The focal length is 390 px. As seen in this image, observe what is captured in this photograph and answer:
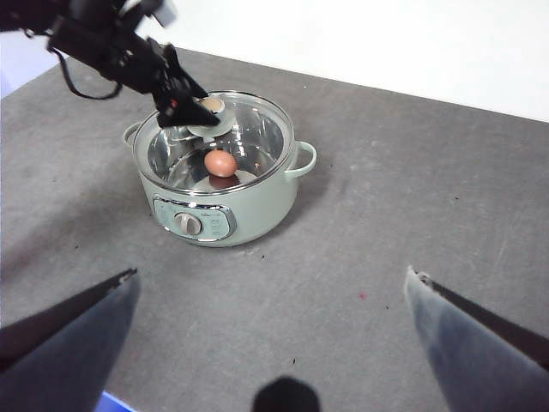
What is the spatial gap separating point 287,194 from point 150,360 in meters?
0.291

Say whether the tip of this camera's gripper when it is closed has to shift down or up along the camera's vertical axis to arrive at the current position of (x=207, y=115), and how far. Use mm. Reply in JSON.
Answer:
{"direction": "up", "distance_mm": 146}

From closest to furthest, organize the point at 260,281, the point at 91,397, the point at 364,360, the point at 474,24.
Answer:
the point at 91,397 → the point at 364,360 → the point at 260,281 → the point at 474,24

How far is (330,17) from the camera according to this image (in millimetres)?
830

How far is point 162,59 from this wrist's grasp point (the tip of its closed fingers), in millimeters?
409

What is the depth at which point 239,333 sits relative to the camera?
516 millimetres

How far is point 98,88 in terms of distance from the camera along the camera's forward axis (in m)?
0.914

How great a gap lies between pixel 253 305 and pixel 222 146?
0.898 feet

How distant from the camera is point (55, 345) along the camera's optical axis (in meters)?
0.084

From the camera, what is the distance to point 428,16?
0.748 meters

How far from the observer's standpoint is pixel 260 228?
0.575 metres

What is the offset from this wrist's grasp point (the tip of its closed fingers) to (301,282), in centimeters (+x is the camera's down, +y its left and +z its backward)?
(8.8, -2.9, -42.9)

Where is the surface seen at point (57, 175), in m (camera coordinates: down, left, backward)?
(-0.055, 0.418, -0.724)

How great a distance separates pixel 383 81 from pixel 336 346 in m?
0.618

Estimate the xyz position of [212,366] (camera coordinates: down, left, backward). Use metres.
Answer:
(0.203, 0.087, -0.489)

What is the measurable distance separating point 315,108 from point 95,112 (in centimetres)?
48.0

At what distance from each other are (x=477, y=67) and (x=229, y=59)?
1.893ft

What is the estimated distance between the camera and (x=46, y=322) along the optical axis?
0.289 ft

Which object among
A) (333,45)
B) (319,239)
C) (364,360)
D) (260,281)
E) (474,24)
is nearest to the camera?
(364,360)

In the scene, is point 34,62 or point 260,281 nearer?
point 260,281

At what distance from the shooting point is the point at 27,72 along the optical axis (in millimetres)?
945

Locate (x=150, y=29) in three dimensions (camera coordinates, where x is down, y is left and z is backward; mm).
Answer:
(-474, 354, -1051)

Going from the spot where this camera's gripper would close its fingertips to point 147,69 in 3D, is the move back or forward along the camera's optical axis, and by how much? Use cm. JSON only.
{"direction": "forward", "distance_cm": 32.0}

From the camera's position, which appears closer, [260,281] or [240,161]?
[260,281]

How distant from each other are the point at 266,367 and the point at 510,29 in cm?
71.3

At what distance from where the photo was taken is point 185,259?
0.596 m

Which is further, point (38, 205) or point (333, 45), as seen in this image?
point (333, 45)
